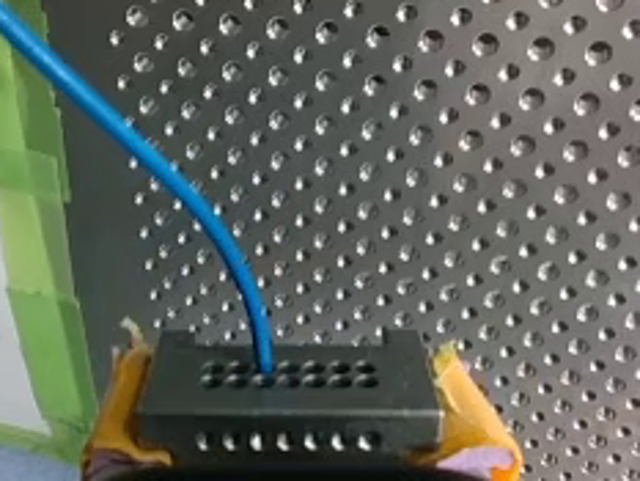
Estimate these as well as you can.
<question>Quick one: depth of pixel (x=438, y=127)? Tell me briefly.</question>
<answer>About 340 mm from the camera.</answer>
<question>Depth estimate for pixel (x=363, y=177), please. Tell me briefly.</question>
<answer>363 mm.</answer>
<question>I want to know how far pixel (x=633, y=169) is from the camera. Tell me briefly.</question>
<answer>Approximately 334 mm.</answer>
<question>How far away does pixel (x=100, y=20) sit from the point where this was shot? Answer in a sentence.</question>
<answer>Its depth is about 345 mm.</answer>
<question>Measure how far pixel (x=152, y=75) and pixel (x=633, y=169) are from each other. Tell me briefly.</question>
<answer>Around 201 mm, point to point.</answer>
